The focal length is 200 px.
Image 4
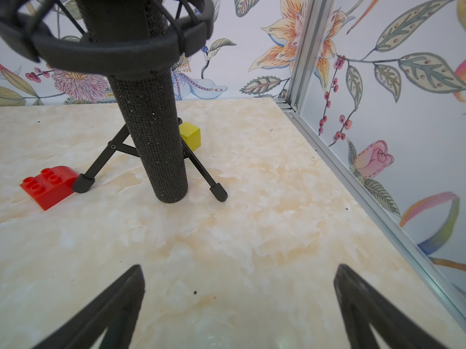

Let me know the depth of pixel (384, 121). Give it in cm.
29.4
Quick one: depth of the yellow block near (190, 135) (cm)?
28.8
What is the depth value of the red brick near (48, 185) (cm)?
21.7
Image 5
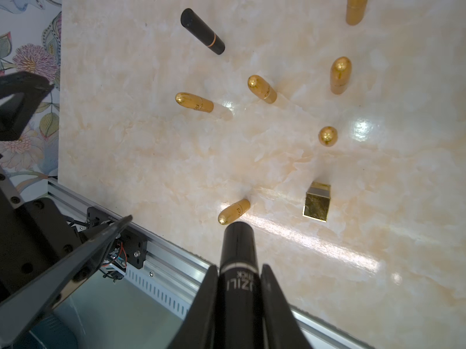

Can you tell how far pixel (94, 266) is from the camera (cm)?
15.1
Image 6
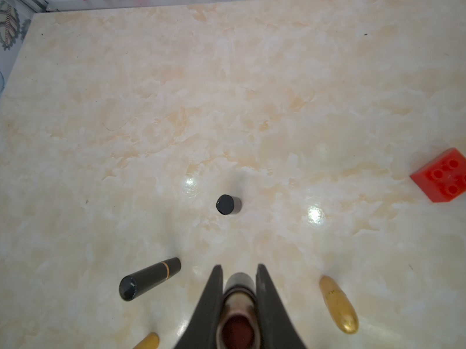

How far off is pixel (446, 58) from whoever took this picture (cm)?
21.4
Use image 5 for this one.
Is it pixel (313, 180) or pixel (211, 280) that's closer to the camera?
pixel (211, 280)
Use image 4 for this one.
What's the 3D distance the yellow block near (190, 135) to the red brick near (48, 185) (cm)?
16.7
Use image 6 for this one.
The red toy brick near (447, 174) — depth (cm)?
18.2
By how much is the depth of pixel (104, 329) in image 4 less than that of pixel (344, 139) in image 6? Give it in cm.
15.5
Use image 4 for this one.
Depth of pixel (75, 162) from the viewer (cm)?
27.0
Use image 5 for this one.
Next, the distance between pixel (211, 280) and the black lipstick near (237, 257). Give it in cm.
1.4
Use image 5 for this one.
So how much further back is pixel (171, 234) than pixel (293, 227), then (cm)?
10.5
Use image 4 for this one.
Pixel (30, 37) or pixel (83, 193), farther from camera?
pixel (83, 193)
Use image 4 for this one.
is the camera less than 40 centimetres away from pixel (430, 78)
yes
